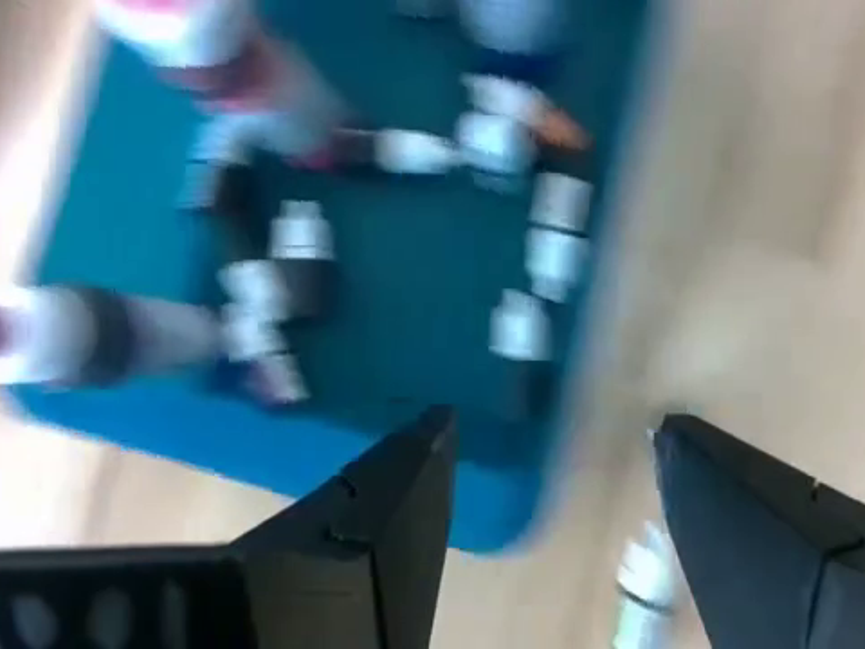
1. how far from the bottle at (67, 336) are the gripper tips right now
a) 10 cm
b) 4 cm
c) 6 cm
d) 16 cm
d
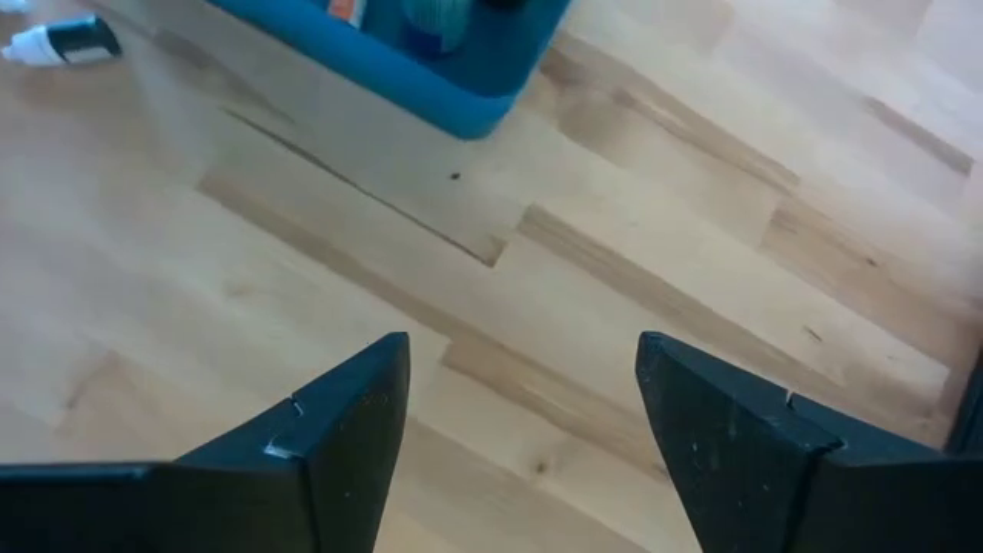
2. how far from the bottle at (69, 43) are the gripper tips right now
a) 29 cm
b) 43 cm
a
